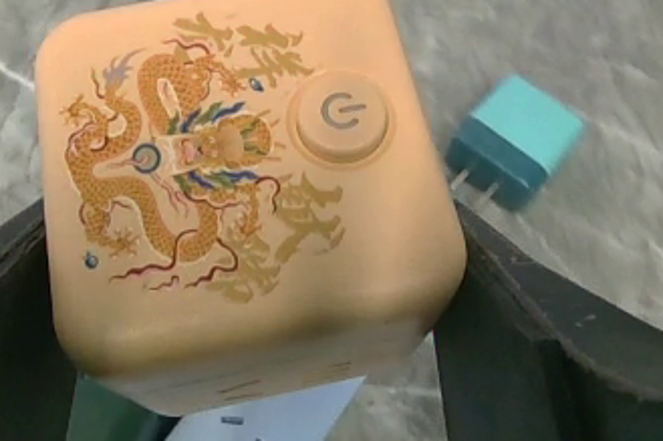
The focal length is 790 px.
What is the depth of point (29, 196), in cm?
34.3
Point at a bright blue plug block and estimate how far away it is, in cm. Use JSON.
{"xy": [514, 139], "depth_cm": 32.7}
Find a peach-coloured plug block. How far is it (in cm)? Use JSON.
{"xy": [254, 240], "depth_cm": 10.4}
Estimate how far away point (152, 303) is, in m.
0.101
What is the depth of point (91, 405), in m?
0.246
